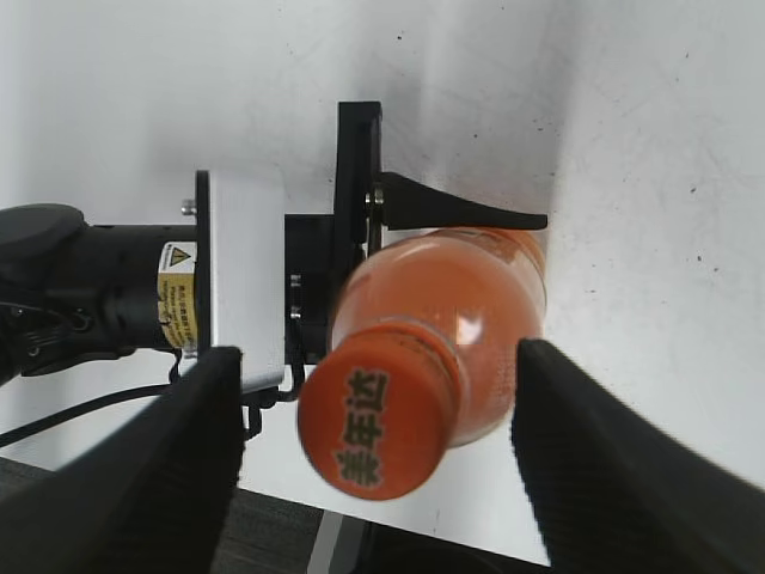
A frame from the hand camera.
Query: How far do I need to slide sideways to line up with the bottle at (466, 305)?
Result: 2.2 cm to the right
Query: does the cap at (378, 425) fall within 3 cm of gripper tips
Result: Yes
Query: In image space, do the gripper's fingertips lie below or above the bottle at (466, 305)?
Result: Below
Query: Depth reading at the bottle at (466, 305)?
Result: 14.5 cm
